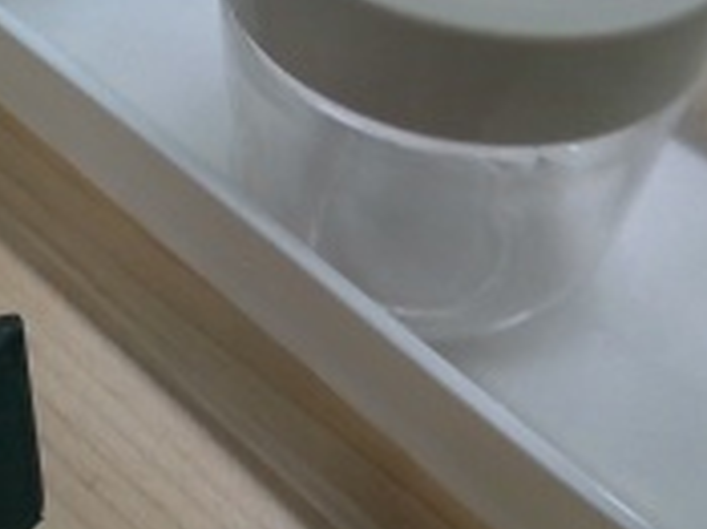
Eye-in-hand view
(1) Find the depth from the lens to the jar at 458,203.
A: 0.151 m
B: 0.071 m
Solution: A: 0.151 m
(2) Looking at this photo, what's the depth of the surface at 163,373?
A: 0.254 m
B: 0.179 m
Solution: B: 0.179 m
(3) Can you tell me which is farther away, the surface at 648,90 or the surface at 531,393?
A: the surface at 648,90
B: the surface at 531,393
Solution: B: the surface at 531,393
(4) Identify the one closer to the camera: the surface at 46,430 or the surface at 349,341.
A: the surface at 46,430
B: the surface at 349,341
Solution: B: the surface at 349,341
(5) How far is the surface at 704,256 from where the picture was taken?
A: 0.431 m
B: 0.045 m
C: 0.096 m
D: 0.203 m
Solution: D: 0.203 m
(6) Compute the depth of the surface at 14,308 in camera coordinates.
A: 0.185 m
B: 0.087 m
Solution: A: 0.185 m
